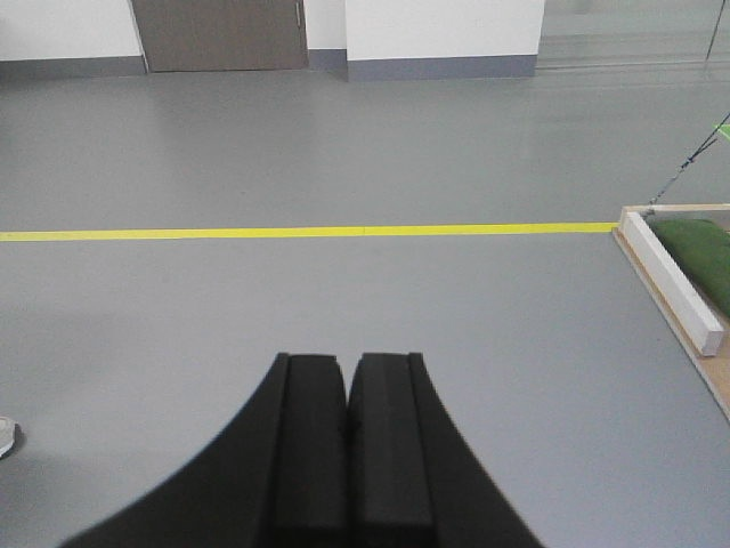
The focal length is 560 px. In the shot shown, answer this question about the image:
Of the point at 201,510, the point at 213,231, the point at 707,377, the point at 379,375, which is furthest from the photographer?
the point at 213,231

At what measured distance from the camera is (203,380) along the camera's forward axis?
50.52 inches

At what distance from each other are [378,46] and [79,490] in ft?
7.732

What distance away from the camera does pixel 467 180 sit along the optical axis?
6.544 ft

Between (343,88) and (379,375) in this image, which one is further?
(343,88)

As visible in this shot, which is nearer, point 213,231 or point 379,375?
point 379,375

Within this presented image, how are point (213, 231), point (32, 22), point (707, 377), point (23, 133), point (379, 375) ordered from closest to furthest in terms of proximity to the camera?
point (379, 375)
point (707, 377)
point (213, 231)
point (23, 133)
point (32, 22)

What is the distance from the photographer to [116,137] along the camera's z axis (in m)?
2.477

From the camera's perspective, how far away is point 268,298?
4.962 ft

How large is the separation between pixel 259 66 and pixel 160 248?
5.722ft

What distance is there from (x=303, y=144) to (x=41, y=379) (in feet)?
4.426

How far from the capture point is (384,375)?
6.64 inches

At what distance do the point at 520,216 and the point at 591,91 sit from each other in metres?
1.189

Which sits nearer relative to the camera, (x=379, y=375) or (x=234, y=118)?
(x=379, y=375)

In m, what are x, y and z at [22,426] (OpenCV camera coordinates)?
(-0.699, 0.379, 1.205)

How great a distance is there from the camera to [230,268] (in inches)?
64.22

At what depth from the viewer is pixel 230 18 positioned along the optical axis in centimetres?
303.3

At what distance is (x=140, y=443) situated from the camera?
1154 millimetres

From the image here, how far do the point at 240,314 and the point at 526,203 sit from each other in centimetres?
98.9

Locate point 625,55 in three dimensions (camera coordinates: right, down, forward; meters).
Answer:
(1.400, -0.986, 2.908)

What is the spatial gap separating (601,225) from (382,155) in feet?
2.769

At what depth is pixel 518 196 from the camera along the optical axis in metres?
1.885

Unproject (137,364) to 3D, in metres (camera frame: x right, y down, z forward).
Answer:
(-0.505, 0.275, 1.336)
